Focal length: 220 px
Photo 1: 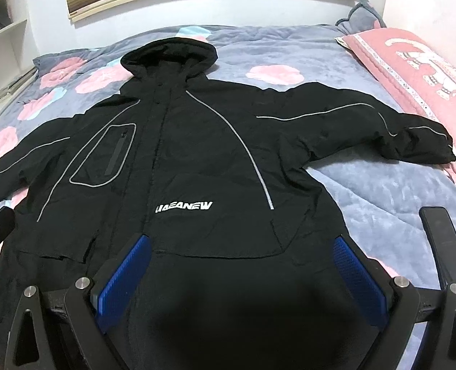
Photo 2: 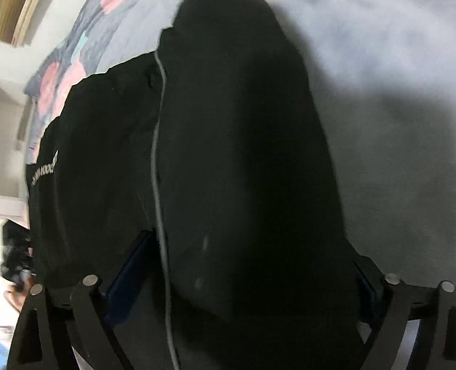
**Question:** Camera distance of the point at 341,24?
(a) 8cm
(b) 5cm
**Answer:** (a) 8cm

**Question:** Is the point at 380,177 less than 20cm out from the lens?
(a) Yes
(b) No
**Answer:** (a) Yes

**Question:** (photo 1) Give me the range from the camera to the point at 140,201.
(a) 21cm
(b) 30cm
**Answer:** (b) 30cm

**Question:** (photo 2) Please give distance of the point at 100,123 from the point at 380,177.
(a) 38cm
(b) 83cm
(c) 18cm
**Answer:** (c) 18cm

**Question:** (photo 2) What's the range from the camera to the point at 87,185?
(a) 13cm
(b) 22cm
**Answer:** (a) 13cm

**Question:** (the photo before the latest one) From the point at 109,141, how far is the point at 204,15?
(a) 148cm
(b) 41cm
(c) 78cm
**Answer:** (c) 78cm

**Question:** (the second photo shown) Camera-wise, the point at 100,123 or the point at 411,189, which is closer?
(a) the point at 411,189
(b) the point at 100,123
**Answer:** (a) the point at 411,189

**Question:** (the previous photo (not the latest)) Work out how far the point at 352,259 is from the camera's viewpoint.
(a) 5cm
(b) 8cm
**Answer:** (b) 8cm

